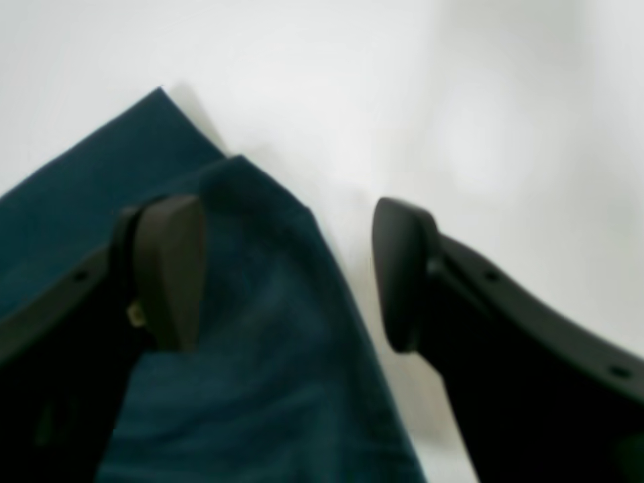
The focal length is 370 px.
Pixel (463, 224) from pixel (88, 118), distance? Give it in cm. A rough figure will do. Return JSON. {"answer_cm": 18}
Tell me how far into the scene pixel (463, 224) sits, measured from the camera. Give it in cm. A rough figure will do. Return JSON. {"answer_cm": 14}
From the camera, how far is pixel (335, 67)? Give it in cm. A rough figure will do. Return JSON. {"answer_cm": 16}
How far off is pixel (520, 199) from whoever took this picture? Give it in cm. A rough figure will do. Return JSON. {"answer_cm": 14}
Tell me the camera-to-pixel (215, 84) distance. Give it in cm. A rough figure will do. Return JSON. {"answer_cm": 16}
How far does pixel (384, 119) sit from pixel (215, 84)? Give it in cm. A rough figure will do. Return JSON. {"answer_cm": 8}
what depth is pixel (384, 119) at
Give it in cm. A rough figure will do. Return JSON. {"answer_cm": 15}
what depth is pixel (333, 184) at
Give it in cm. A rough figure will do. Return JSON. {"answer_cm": 15}
